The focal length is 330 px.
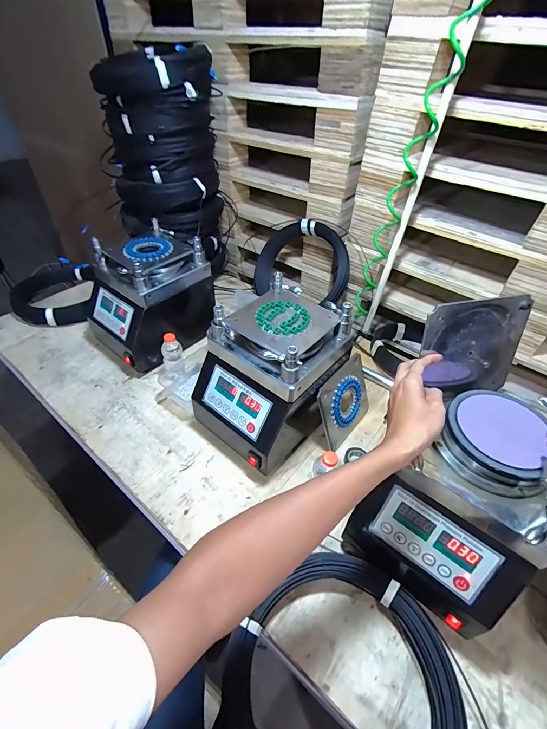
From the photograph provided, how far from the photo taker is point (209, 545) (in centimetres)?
31.4

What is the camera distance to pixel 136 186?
1.056 m

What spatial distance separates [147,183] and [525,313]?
104.9 centimetres

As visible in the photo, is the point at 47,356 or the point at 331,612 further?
the point at 47,356

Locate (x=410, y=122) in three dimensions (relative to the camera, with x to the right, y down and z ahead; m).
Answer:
(0.326, -0.575, 0.792)

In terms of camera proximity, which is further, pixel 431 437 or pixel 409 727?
pixel 409 727

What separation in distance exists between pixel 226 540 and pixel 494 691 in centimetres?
49.4

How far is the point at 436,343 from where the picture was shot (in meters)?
0.487

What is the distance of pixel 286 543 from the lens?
0.324m

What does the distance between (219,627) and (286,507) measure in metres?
0.113

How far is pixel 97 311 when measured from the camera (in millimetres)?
901

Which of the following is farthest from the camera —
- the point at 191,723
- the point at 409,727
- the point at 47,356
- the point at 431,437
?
the point at 47,356

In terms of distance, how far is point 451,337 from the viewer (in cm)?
48.5

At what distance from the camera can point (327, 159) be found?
944 millimetres

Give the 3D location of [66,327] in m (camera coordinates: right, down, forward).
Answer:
(-0.659, -0.117, 1.066)

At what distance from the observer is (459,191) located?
1.029 meters

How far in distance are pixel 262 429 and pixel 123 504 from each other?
1046mm

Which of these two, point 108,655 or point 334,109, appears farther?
point 334,109

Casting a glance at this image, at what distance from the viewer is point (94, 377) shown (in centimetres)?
91.2

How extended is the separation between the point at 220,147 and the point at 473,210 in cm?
84.2

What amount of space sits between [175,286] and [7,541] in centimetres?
77.9

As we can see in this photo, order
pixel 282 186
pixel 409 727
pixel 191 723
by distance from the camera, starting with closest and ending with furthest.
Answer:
pixel 409 727, pixel 191 723, pixel 282 186

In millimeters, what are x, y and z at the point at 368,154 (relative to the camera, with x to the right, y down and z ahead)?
(247, -549, 872)
